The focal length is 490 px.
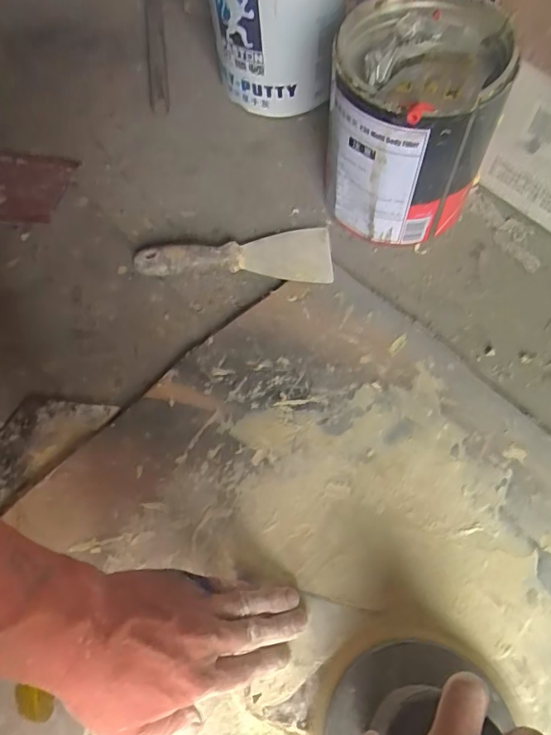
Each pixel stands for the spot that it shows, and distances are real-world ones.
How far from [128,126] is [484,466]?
1.901 ft

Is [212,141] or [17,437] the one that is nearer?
[17,437]

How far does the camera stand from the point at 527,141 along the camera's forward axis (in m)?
0.47

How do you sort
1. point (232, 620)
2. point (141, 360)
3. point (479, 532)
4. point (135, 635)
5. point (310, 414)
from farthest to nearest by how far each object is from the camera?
point (141, 360), point (310, 414), point (479, 532), point (232, 620), point (135, 635)

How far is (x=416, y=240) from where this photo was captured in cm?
50.8

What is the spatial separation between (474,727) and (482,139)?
43.1 centimetres

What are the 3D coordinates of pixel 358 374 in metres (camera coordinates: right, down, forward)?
(0.077, 0.007, 0.447)

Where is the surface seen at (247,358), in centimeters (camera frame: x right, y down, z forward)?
(-2.6, -0.8, 46.0)

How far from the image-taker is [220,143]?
2.002 feet

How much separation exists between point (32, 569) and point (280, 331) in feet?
0.95

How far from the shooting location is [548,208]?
49.8 cm

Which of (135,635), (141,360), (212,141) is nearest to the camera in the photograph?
(135,635)

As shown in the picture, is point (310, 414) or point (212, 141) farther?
point (212, 141)

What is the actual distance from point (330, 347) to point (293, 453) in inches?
4.30

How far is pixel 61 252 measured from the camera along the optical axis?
521 mm

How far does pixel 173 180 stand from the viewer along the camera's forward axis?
588 millimetres

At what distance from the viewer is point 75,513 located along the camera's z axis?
0.41m

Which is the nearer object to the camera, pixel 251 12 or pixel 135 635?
pixel 135 635

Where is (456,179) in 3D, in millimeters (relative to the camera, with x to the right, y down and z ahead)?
(166, -172, 450)

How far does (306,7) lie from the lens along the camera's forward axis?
1.750 feet

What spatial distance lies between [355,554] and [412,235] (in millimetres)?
318

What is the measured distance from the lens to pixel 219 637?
0.989 ft

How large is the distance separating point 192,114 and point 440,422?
1.679ft
